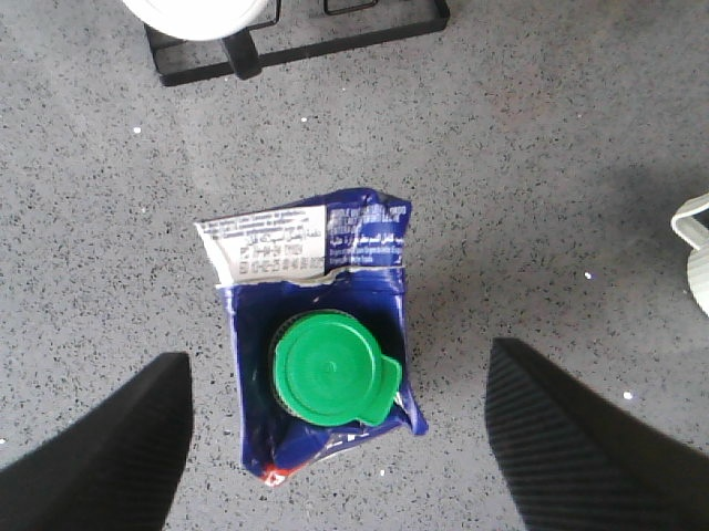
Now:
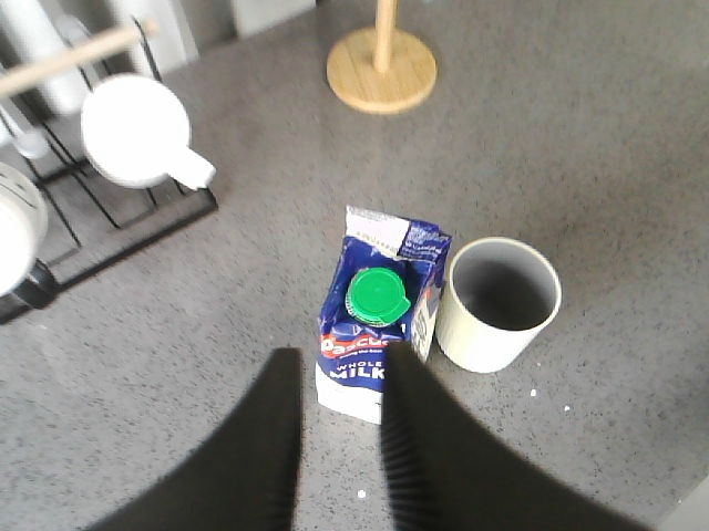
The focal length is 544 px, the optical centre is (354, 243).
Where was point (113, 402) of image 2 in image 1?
hidden
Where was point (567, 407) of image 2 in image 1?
out of view
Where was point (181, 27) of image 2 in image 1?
out of view
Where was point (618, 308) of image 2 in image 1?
out of view
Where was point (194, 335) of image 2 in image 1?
[389, 174]
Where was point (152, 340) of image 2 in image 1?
[339, 163]
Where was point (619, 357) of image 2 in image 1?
out of view
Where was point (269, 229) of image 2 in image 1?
[502, 74]
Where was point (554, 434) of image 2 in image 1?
out of view
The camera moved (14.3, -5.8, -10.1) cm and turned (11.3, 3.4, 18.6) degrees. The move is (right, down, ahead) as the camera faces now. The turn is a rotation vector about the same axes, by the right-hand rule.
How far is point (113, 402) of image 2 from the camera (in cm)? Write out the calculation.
Same point in image 1: hidden, so can't triangulate
Depth by eye ≈ 46.5 cm
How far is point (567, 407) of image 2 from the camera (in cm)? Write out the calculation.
Same point in image 1: out of view, so can't triangulate
Depth by eye ≈ 46.4 cm
